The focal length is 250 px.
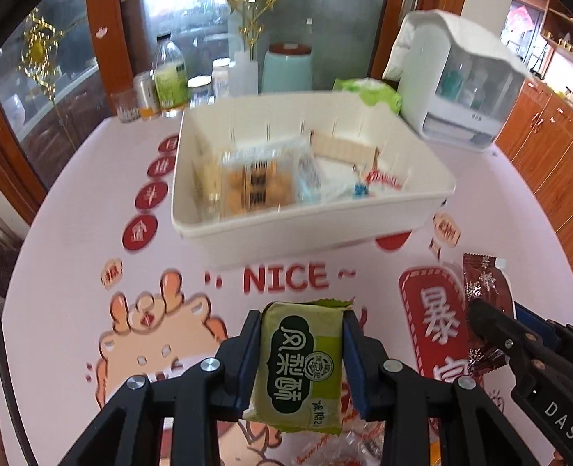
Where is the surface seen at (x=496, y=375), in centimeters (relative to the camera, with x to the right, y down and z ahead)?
(26.2, 17.1, 19.3)

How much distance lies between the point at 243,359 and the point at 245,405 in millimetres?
16

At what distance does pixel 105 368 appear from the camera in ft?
0.633

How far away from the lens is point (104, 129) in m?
0.475

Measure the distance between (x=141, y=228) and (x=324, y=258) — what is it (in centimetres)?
24.1

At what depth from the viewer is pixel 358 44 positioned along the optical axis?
1.526 ft

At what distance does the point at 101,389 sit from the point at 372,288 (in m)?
0.326

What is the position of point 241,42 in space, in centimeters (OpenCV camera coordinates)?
(-10.5, -43.7, 45.0)

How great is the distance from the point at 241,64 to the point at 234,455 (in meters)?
0.586

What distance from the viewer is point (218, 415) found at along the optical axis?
5.9 centimetres

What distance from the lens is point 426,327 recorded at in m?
0.237

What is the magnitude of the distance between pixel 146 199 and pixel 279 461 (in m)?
0.366

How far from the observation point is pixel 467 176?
406mm

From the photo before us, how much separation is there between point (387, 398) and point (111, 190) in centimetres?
44.8

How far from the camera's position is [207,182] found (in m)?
0.300

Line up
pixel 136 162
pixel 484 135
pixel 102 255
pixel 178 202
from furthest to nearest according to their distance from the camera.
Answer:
1. pixel 484 135
2. pixel 136 162
3. pixel 102 255
4. pixel 178 202

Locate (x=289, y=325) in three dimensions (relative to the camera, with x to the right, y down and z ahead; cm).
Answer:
(0.1, 3.8, 9.8)

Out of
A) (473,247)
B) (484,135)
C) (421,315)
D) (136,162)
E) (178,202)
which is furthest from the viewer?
(484,135)

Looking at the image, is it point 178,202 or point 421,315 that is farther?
point 421,315

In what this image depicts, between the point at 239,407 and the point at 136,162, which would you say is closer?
the point at 239,407

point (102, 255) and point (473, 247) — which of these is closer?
point (102, 255)

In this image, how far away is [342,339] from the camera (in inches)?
3.82

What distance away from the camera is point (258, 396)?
3.42 inches
